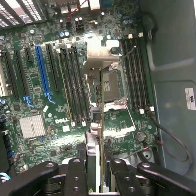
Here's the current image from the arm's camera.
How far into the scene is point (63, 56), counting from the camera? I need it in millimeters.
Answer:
It's about 305 millimeters away.
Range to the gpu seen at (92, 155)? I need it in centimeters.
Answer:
12.7 centimeters, roughly.
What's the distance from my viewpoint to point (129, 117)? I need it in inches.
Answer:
Point (129, 117) sits about 13.2 inches away.
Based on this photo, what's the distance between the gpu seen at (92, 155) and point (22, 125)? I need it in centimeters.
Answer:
About 22.4 centimeters, straight-line.
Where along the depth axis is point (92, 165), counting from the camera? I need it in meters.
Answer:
Looks like 0.124 meters.
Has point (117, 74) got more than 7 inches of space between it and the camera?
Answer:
Yep.
